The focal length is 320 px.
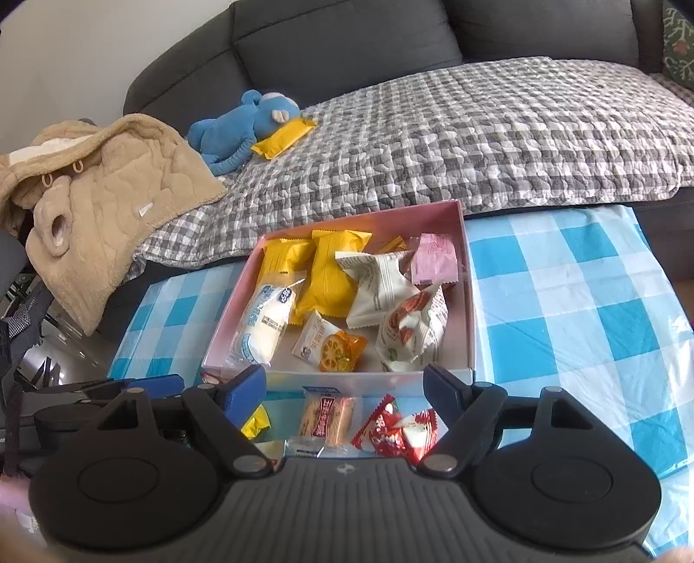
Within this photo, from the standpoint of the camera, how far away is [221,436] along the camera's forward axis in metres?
0.07

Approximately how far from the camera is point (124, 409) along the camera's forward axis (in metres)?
0.07

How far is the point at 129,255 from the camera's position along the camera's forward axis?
546mm

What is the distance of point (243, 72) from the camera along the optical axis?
2.428 feet

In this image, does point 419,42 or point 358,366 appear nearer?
point 358,366

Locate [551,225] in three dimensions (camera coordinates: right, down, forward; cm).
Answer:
(23.9, -7.9, 31.1)

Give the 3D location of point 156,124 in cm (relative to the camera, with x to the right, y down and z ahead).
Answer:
(-54.7, -49.9, 72.9)

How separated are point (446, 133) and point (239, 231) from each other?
0.33 m

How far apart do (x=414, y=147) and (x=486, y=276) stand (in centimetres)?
19.6

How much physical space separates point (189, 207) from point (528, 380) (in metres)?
0.62

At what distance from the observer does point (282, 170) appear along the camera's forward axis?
499 mm

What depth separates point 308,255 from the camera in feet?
1.24

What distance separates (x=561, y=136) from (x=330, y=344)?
37.8 centimetres

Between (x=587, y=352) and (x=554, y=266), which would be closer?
(x=587, y=352)

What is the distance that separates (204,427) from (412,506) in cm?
5.1

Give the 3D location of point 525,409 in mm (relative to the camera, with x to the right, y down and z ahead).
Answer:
(52, 33, 78)

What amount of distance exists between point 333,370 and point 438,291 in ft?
0.38

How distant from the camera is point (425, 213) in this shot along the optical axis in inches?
13.46

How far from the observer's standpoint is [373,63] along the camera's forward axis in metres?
0.65

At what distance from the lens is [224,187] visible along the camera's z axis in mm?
611

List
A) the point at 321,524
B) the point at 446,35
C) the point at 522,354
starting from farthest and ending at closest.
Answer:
the point at 446,35
the point at 522,354
the point at 321,524

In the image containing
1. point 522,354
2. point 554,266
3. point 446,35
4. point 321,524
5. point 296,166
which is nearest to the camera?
point 321,524

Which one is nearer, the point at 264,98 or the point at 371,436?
the point at 371,436
